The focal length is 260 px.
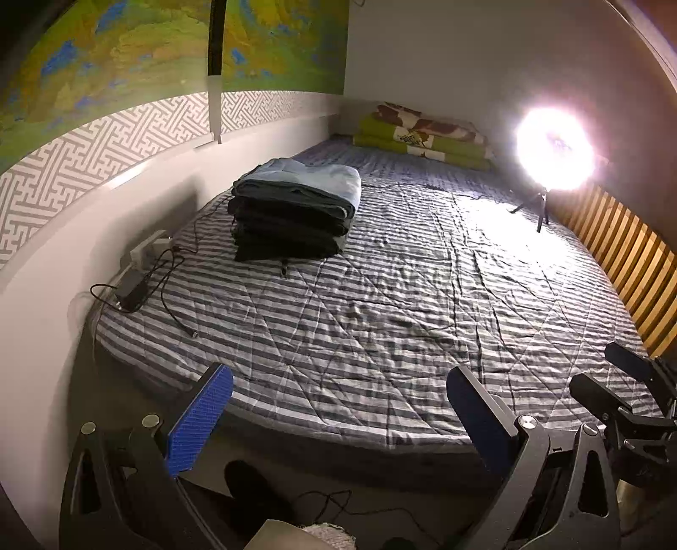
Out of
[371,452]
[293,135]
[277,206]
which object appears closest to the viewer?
[371,452]

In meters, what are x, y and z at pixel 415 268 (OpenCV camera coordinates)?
(0.165, -0.033, 0.550)

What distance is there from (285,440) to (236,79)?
0.971 m

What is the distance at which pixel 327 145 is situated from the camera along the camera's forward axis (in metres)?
1.457

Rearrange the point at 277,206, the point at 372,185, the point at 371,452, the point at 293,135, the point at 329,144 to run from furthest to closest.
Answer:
the point at 329,144 > the point at 293,135 > the point at 372,185 > the point at 277,206 > the point at 371,452

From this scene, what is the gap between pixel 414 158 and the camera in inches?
52.42

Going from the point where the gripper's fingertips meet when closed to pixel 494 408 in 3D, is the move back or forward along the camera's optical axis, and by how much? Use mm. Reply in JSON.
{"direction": "back", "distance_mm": 51}

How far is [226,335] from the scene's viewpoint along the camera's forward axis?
396 mm

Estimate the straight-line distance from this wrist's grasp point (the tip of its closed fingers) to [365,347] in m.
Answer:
0.272

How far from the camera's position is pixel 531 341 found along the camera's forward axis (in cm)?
39.5

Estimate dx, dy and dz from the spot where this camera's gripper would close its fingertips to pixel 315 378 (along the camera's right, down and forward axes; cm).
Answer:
(-3.4, 9.8, 21.7)

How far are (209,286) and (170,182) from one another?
379mm

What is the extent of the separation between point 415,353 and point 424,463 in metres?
0.173

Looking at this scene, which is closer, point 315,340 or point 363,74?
point 315,340

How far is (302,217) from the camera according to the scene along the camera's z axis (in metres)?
0.522

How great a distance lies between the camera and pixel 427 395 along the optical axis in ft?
1.071

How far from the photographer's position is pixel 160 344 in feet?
1.213

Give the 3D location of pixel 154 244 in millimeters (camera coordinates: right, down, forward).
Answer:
(-471, -100, 533)

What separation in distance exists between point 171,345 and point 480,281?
2.080 ft

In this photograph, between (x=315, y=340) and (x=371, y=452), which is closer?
(x=371, y=452)

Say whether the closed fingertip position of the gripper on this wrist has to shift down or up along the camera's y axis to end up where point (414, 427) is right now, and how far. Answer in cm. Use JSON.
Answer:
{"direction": "down", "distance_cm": 15.1}

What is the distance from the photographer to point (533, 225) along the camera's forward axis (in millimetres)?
795

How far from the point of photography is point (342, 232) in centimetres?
53.9

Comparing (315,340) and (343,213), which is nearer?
(315,340)

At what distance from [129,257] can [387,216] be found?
2.393ft

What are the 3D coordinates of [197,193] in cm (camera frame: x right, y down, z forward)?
(-46.2, -29.3, 72.1)

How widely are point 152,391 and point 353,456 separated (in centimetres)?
31.5
